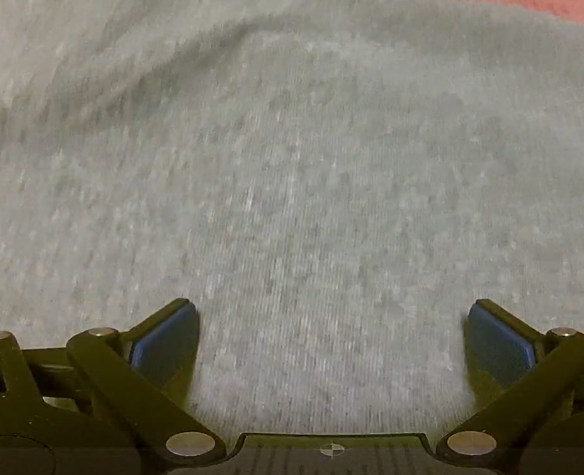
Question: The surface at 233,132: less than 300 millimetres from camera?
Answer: yep

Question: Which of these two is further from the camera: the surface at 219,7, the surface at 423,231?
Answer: surface at 219,7

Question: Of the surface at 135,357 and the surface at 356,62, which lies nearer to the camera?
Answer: surface at 135,357

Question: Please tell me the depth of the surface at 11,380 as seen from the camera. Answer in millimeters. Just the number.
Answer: 76

